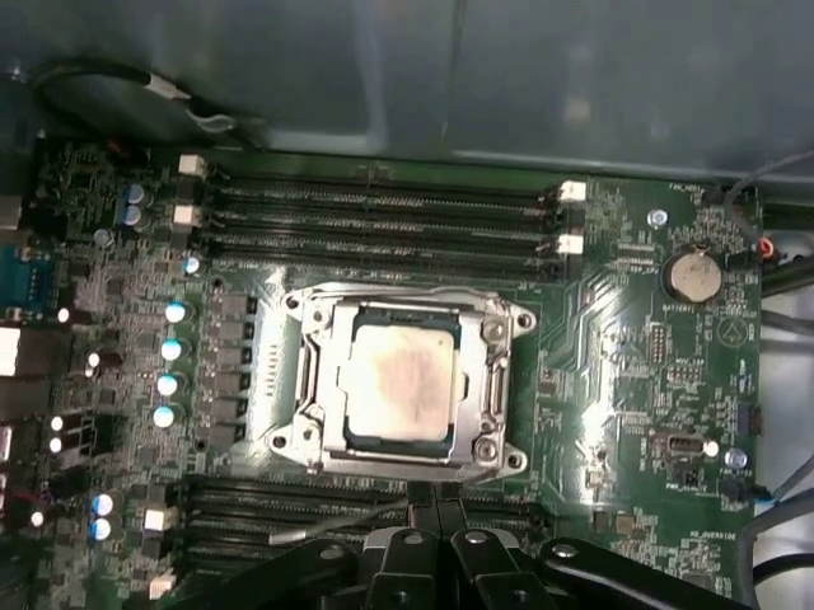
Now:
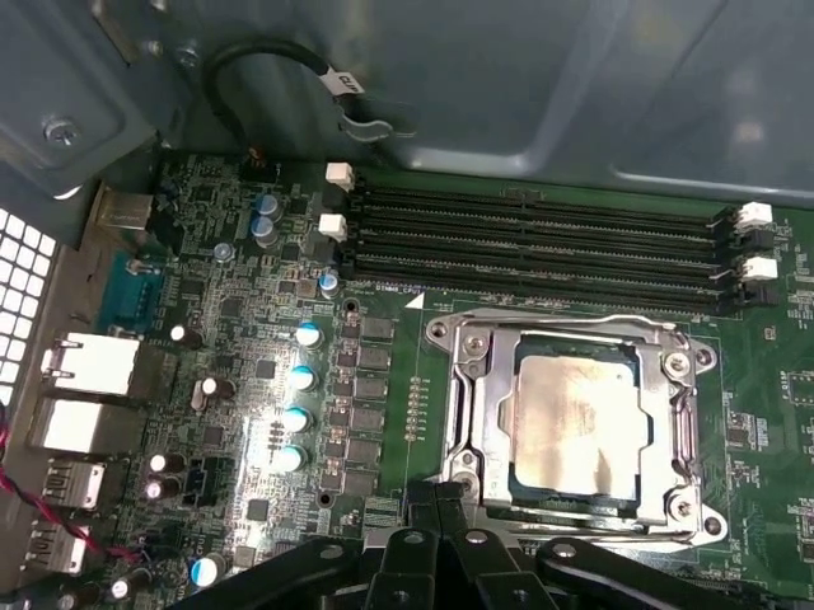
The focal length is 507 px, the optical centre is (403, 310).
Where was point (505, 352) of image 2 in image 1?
[344, 323]
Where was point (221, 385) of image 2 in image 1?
[107, 357]
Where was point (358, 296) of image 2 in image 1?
[223, 274]
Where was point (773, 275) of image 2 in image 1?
[579, 251]
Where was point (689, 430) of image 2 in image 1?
[501, 386]
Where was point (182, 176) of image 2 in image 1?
[61, 163]
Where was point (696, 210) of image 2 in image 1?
[533, 182]
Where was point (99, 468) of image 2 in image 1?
[8, 429]
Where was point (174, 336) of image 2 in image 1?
[61, 318]
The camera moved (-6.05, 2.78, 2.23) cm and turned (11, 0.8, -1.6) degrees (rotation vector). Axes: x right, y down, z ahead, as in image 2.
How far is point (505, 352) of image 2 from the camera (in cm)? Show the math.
In image 1: (344, 323)
Lens distortion: small
With the camera's turn undone = (344, 323) rotated by (-11, -0.8, 1.6) degrees = (334, 420)
Shift in x = 334 - 505 = -171 px
Pixels from centre = 334 - 403 = -69 px
Depth = (focal length * move right - pixels from centre * move ahead) / shift = (507 * (-6.05) - (-69) * 2.23) / (-171) = (-3067.35 - (-153.87)) / (-171) = -2913.48 / (-171) = 17.0 cm
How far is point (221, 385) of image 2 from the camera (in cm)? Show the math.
In image 1: (107, 357)
Lens distortion: small
With the camera's turn undone = (107, 357) rotated by (-11, -0.8, 1.6) degrees = (84, 450)
Shift in x = 84 - 221 = -137 px
Pixels from centre = 84 - 403 = -319 px
Depth = (focal length * move right - pixels from centre * move ahead) / shift = (507 * (-6.05) - (-319) * 2.23) / (-137) = (-3067.35 - (-711.37)) / (-137) = -2355.98 / (-137) = 17.2 cm
